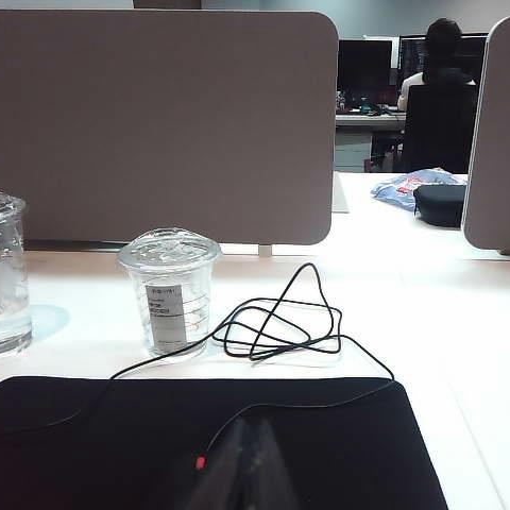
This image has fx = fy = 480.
<question>Distance from the jaw tips to the cup at x=169, y=260 along the approach axis?</question>
<answer>305 millimeters</answer>
<question>how far left or right do the fingers have to go to be in line with the cup at x=169, y=260</question>
<answer>115 millimeters left</answer>
